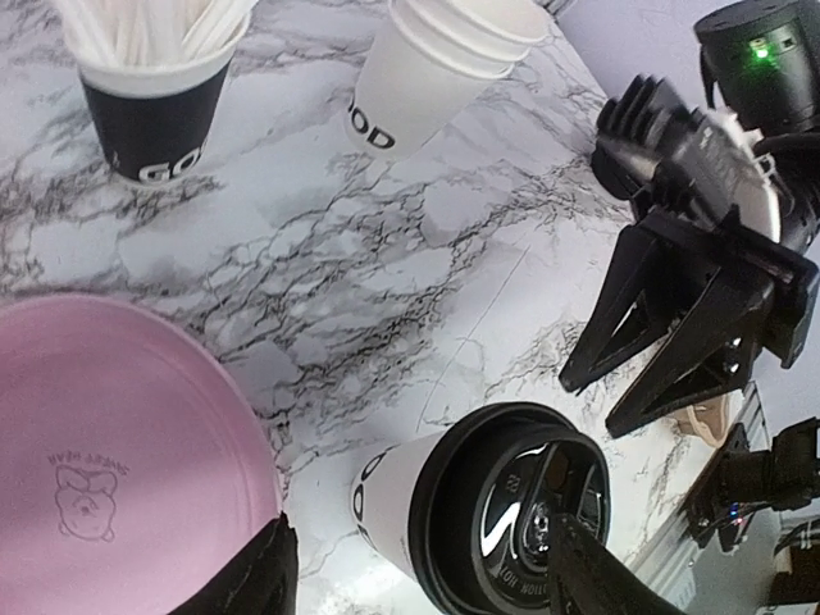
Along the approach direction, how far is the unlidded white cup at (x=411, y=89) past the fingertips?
approximately 8.1 inches

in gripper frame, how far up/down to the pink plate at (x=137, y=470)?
2.1 inches down

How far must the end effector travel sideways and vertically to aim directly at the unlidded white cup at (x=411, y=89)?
0.2 inches to the left / 4.4 inches up

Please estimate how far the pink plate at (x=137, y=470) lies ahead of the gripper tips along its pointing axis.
approximately 2.5 inches

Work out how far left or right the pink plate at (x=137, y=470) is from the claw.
5.5 inches to the left

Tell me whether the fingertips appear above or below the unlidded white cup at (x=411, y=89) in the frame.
below

